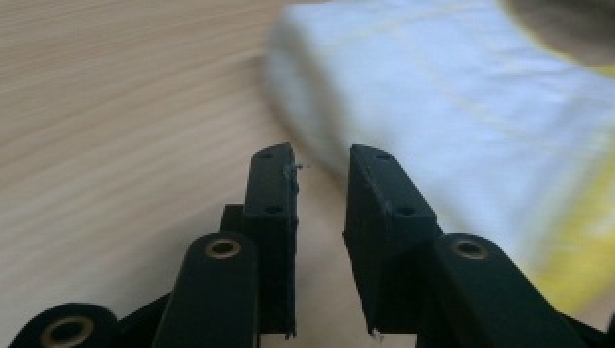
sensor-to-point (507, 161) distance ... 5.0 inches
point (62, 269) camera range ... 4.5 inches
point (507, 161) distance from point (190, 129) ... 4.0 inches
point (441, 254)-point (101, 206) closer to camera ... point (441, 254)
lens-to-point (301, 321) distance ... 4.7 inches
point (301, 321)–point (101, 206) distance ... 2.7 inches
depth reading for point (190, 129) ... 5.9 inches
depth to point (78, 192) ... 5.0 inches
